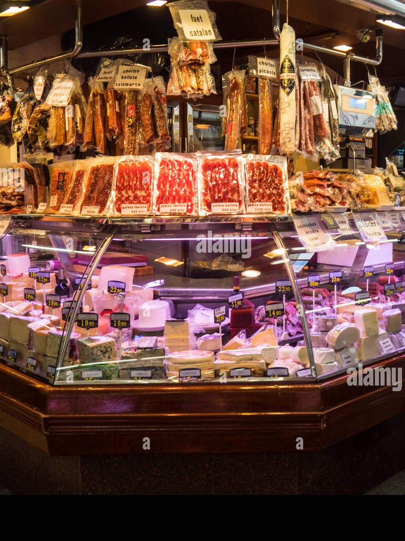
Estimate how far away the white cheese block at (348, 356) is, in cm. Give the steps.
Opposite edges: (336, 360), (357, 353)
True size ≈ 11.9 cm
Apparent size = √((357 − 336)² + (360 − 353)²) = 22 px
Focal length ≈ 580 px
Distance = focal length × true size / apparent size = 580 × 11.9 / 22 = 313.7 cm
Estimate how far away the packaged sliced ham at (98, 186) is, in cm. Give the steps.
Opposite edges: (105, 156), (93, 215)
True size ≈ 33.8 cm
Apparent size = √((105 − 93)² + (215 − 156)²) = 60 px
Distance = focal length × true size / apparent size = 580 × 33.8 / 60 = 326.7 cm
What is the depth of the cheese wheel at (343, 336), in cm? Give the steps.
Opposite edges: (326, 341), (359, 330)
True size ≈ 18.8 cm
Apparent size = √((359 − 326)² + (341 − 330)²) = 35 px
Distance = focal length × true size / apparent size = 580 × 18.8 / 35 = 311.5 cm
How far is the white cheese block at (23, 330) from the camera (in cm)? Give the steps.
Opposite edges: (10, 318), (41, 318)
True size ≈ 17.3 cm
Apparent size = 41 − 10 = 31 px
Distance = focal length × true size / apparent size = 580 × 17.3 / 31 = 323.7 cm
